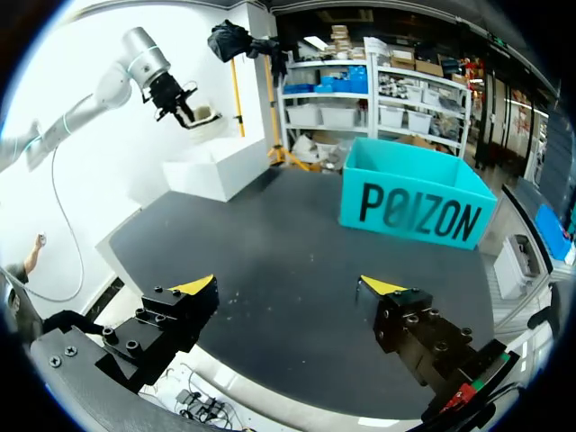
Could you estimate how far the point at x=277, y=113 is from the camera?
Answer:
About 221 centimetres.
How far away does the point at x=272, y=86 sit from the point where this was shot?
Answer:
About 189 centimetres.
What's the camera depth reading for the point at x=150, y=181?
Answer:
About 128 centimetres.
